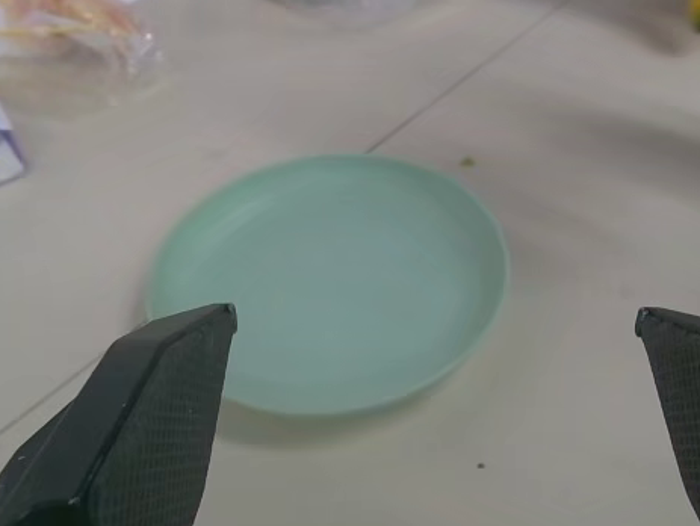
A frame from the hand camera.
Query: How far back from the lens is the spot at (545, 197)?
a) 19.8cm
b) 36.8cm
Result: b)
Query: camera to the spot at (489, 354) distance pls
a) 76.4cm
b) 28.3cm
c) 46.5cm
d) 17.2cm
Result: b)
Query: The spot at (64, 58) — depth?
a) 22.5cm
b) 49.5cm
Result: b)
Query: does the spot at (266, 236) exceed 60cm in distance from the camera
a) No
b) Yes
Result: a)
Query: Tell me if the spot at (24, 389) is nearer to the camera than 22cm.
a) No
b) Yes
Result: a)
